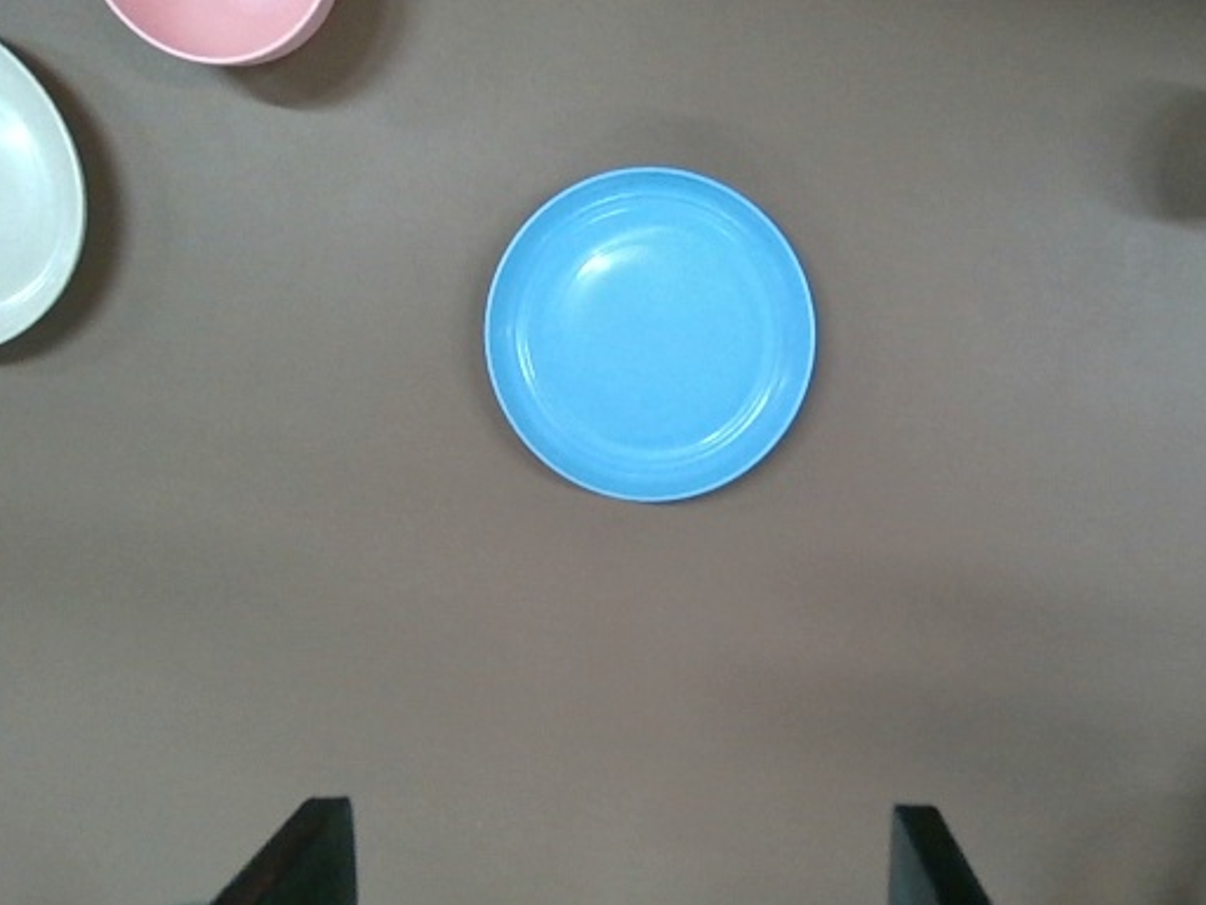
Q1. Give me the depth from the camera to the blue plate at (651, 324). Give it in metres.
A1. 0.564

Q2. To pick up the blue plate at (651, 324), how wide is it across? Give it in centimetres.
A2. 19.9

